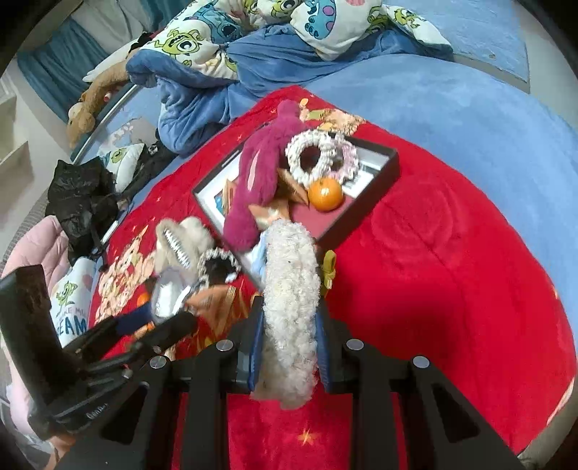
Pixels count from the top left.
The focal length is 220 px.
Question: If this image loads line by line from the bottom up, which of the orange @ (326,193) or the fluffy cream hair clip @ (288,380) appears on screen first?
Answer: the fluffy cream hair clip

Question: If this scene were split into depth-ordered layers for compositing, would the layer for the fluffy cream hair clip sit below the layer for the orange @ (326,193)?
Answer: no

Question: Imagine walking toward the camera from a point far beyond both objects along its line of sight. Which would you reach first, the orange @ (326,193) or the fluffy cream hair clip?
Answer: the orange

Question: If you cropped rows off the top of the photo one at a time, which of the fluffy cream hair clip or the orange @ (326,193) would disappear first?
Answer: the orange

